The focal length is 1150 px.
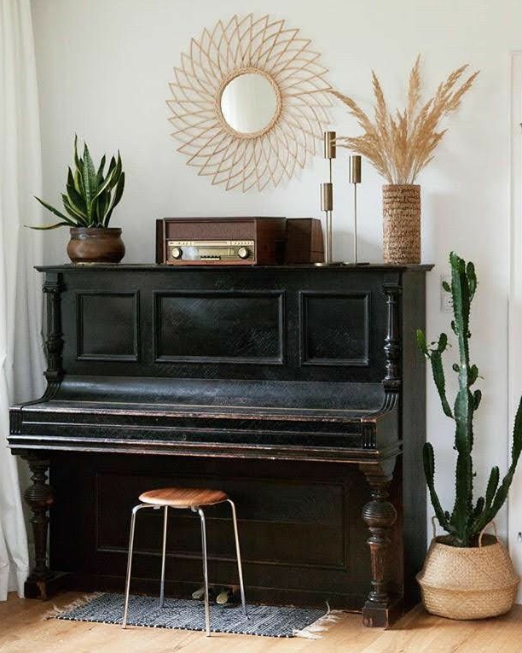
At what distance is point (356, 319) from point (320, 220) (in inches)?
19.5

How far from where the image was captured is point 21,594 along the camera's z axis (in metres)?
4.90

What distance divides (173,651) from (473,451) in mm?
1507

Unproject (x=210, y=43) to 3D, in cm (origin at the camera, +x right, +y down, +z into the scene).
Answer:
(-22, -124, 509)

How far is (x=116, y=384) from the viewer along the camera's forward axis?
4.90m

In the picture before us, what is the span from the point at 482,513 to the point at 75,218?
82.9 inches

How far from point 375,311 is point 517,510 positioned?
3.37ft

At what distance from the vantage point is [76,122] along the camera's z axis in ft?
17.4

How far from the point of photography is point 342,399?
14.9 ft

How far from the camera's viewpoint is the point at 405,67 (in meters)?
4.81

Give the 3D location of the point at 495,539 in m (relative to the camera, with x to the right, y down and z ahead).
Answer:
(0.94, 0.86, 4.66)

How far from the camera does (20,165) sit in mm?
5148

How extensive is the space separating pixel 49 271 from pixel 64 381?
0.48 m

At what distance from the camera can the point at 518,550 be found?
474 cm

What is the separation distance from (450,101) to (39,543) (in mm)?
2506

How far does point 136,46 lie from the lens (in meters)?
5.21

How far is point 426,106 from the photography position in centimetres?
469

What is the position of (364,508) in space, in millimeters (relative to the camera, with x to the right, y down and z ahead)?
(394, 691, 4391)
